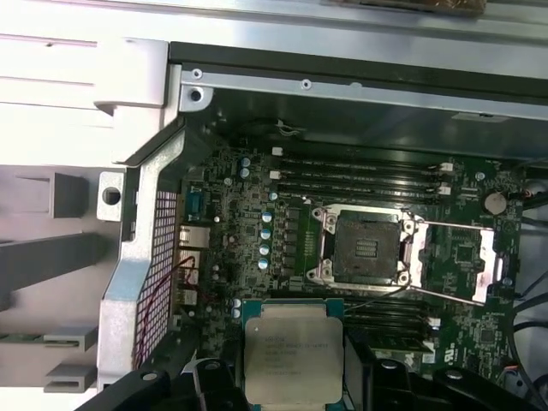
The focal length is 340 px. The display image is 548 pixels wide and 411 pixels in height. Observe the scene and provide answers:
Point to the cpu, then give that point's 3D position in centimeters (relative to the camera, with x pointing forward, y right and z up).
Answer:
[294,352], at (14.7, 0.9, -6.2)

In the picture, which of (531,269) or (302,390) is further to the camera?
(531,269)

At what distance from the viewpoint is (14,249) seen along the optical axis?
0.677ft

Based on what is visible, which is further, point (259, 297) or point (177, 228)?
point (259, 297)

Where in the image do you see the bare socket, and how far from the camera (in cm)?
(366,248), 30.6 cm

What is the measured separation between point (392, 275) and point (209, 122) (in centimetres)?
20.7

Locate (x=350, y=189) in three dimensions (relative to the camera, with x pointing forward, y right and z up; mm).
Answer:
(306, 70, 19)

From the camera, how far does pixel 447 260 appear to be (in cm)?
31.1

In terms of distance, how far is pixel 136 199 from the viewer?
17.0cm

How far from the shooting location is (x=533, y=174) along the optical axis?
326 millimetres

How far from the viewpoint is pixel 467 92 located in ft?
0.51

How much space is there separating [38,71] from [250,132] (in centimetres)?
21.4

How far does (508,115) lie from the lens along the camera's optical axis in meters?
0.16

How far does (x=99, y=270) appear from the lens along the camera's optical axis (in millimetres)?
314

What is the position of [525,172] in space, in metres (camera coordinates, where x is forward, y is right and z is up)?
(0.311, 0.234, 0.035)

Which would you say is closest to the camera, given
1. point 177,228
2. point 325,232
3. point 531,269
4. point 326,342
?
point 326,342

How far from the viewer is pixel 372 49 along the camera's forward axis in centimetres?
32.7

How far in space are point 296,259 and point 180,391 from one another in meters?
0.21

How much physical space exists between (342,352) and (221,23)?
30.6cm
